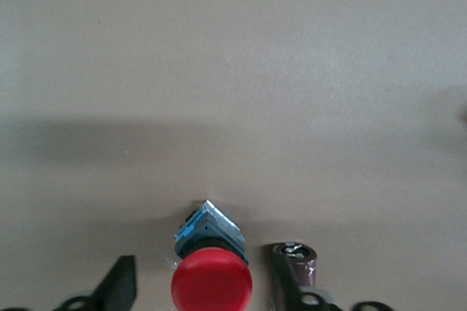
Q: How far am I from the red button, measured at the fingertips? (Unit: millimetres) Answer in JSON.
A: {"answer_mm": 21}
